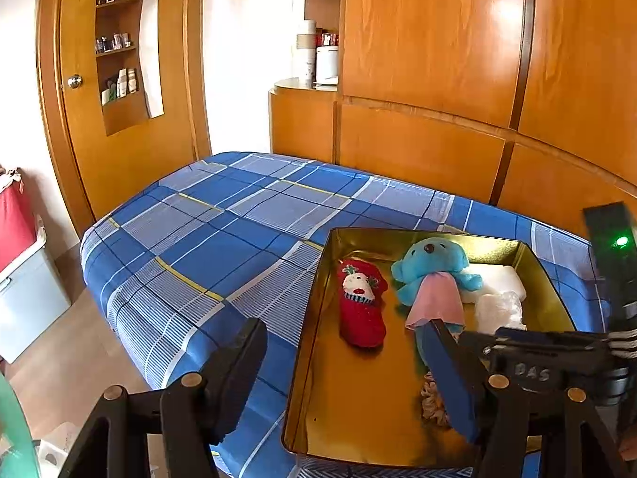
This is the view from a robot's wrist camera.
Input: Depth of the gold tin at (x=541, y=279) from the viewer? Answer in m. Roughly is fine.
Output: About 0.30 m from the camera.
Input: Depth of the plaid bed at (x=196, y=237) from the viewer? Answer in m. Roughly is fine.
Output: About 0.42 m from the camera.
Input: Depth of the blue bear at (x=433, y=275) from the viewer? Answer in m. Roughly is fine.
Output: About 0.30 m from the camera.
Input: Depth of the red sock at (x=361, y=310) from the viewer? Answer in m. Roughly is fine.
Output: About 0.28 m from the camera.
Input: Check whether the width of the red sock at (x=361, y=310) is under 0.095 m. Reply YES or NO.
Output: YES.
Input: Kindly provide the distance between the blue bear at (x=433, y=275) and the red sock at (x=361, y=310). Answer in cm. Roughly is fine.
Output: 9 cm
